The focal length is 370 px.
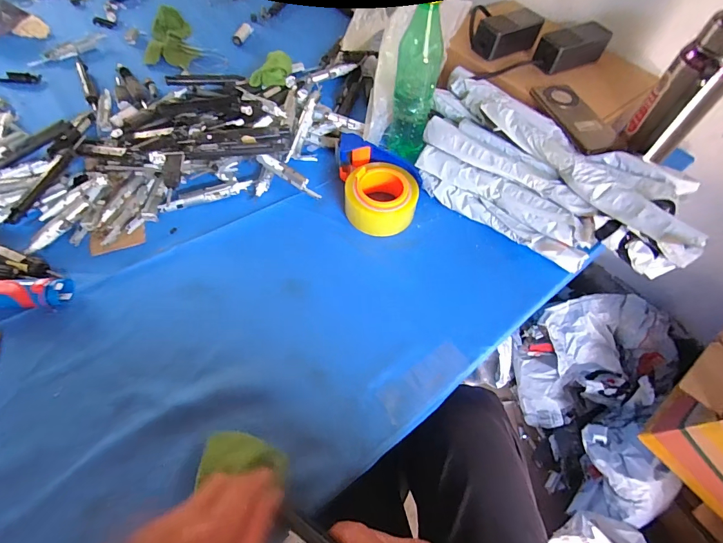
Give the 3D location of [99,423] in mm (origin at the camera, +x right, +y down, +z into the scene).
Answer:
(-260, 151, 372)

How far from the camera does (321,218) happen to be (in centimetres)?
54.0

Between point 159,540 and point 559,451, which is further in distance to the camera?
point 559,451

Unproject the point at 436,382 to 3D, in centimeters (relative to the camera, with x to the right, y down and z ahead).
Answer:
(8.5, 12.5, 41.8)

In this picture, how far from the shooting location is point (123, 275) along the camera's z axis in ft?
1.57

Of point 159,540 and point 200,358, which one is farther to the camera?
point 200,358

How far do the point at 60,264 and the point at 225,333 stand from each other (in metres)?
0.24

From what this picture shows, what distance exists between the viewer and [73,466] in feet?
1.15

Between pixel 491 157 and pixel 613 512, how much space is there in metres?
0.82

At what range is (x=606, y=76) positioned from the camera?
25.65 inches

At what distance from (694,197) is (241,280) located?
0.97 metres

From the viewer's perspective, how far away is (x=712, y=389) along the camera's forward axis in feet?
1.89

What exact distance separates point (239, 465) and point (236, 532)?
0.246 feet

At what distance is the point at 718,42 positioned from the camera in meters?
0.46

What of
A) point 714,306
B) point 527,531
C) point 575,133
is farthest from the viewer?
point 714,306

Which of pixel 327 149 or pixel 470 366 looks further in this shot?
pixel 327 149

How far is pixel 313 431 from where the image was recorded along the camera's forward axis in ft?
1.27

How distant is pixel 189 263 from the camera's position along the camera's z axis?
1.599ft

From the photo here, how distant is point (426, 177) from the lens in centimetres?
56.4

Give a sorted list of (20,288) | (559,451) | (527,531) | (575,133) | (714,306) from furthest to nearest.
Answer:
(559,451)
(714,306)
(575,133)
(20,288)
(527,531)

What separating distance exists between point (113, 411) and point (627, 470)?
0.91 meters

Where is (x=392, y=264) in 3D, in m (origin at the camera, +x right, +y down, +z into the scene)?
(0.042, -0.009, 0.505)

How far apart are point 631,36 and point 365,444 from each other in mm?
804
